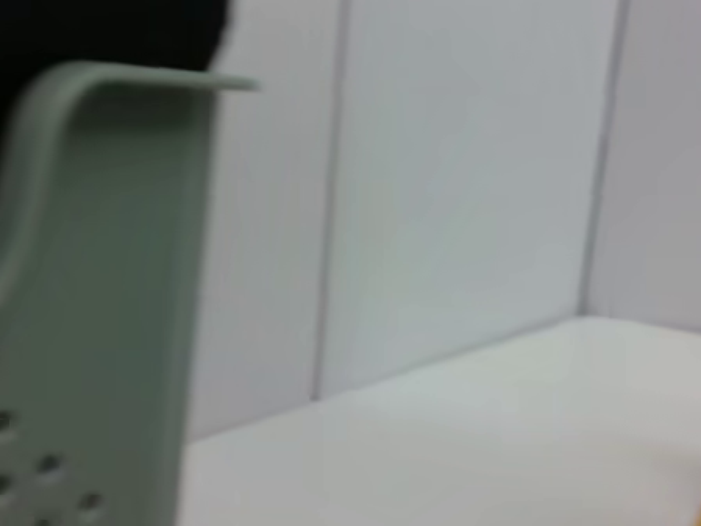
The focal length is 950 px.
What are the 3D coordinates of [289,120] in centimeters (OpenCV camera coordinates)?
(-3.3, -7.7, 51.2)

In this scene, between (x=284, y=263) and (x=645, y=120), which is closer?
(x=284, y=263)

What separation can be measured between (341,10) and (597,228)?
1.215 feet

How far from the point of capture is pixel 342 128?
547 mm

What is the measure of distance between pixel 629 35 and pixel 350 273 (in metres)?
0.344

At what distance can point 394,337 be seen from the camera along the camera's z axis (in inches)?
24.98

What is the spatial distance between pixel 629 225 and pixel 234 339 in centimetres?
41.1

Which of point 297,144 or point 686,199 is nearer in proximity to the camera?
point 297,144

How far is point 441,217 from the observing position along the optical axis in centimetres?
64.4

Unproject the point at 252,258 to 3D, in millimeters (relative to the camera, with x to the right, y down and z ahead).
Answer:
(-53, -3, 514)

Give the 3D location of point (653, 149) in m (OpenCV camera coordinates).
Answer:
(0.241, -0.091, 0.780)

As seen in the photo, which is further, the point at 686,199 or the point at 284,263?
the point at 686,199

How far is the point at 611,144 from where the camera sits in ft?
2.605

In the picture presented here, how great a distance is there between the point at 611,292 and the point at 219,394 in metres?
0.416

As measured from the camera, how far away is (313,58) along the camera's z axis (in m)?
0.514

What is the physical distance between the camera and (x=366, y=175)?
57.4cm

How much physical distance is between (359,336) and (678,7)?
37.6 centimetres

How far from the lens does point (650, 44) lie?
2.518ft

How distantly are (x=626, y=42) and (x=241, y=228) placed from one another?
42.0 centimetres

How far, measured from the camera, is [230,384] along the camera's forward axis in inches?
20.49

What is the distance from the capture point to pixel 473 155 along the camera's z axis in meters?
0.655
